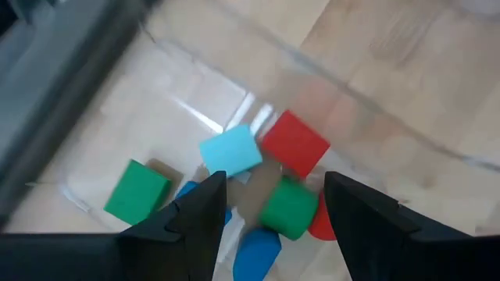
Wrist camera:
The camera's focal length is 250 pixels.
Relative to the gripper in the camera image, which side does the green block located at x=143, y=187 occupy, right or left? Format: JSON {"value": "left"}
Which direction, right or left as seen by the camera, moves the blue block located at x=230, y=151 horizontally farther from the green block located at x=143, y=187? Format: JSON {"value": "right"}
